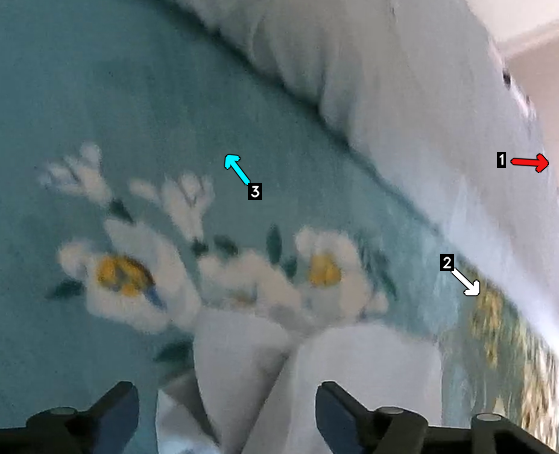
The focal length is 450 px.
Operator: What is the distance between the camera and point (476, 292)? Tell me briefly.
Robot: Point (476, 292) lies at roughly 462 millimetres from the camera.
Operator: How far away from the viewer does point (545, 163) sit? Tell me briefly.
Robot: Point (545, 163) lies at roughly 1113 millimetres from the camera.
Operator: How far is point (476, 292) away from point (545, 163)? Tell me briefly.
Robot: The distance separating point (476, 292) and point (545, 163) is roughly 885 millimetres.
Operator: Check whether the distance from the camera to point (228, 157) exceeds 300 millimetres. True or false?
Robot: False
